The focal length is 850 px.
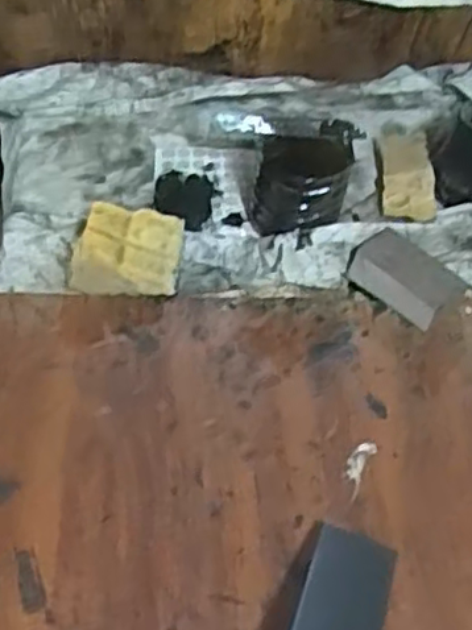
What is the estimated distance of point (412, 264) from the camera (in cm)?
55.9

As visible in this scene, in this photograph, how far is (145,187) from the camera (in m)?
0.630

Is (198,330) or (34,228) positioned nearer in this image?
(198,330)

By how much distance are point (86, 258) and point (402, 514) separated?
9.67 inches

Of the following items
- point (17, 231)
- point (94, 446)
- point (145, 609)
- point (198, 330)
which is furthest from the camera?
point (17, 231)

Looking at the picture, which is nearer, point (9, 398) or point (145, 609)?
point (145, 609)

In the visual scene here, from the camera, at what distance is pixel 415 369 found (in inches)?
21.19

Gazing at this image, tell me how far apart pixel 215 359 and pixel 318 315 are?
2.96 inches

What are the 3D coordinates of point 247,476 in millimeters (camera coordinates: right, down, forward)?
(6, 91, 491)

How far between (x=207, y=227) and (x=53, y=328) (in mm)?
139

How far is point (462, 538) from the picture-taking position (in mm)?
478

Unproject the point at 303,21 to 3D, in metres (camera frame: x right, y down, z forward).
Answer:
(0.053, -0.231, 0.657)

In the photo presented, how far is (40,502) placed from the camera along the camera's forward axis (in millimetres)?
469

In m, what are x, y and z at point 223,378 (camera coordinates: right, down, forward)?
(-0.008, 0.039, 0.525)

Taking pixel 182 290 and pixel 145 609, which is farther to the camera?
pixel 182 290

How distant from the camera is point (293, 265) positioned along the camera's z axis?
22.69 inches

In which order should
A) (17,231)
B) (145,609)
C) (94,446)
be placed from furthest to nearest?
(17,231) > (94,446) > (145,609)

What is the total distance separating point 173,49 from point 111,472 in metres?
0.360

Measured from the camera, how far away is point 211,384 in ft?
1.709

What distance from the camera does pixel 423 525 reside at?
1.578 feet

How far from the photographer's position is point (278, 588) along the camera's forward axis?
455mm

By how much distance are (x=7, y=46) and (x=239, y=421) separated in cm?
36.7

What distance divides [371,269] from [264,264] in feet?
0.237
